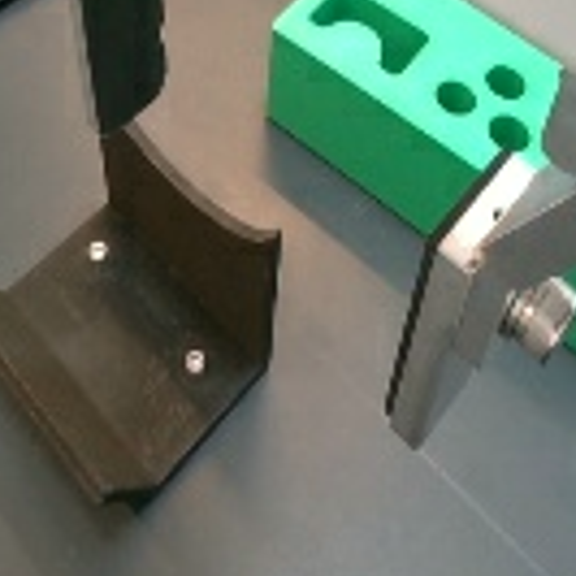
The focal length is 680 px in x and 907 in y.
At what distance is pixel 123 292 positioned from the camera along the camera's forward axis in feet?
1.158

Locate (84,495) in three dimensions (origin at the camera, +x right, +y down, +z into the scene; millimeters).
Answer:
(-95, 73, 303)

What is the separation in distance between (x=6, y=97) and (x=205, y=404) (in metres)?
0.223

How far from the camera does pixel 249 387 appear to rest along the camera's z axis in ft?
1.105

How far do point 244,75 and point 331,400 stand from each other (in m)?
0.195

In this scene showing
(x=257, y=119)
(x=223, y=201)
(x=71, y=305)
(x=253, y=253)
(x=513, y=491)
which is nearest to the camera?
(x=253, y=253)

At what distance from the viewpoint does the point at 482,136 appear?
1.201 ft

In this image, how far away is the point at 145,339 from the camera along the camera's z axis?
1.116 feet

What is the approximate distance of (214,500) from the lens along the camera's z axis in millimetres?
309

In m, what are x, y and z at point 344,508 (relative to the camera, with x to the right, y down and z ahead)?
(0.026, 0.077, 0.312)

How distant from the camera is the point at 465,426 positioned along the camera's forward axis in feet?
1.116

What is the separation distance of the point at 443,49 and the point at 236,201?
0.134 meters

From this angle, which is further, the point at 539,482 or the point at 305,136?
the point at 305,136

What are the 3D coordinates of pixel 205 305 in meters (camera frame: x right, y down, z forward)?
(-0.043, 0.007, 0.350)

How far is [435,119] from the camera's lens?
370 mm

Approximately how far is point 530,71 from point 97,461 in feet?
0.930

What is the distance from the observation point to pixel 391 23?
41.9cm

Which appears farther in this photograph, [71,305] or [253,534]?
[71,305]

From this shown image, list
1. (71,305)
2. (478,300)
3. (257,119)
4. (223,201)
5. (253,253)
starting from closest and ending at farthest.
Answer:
(478,300), (253,253), (71,305), (223,201), (257,119)

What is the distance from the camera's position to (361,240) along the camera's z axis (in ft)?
1.292

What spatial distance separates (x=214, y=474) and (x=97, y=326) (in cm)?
8.5

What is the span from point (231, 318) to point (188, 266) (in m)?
0.031

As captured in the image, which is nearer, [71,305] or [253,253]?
[253,253]
